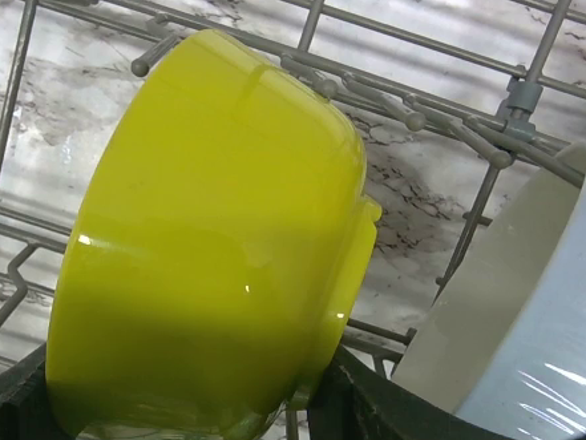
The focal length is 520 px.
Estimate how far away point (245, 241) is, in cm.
10.3
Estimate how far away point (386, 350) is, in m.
0.259
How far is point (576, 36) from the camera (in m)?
0.234
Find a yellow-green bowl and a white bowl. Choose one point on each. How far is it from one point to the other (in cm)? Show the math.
Yellow-green bowl: pixel (218, 254), depth ≈ 10.2 cm
White bowl: pixel (525, 348), depth ≈ 10.0 cm
Difference in the image plane ≈ 6.2 cm
Depth difference = 10.2 − 10.0 = 0.2 cm
Straight-line distance = √(difference in the image plane² + depth difference²) = √(6.2² + 0.2²) = 6.2 cm
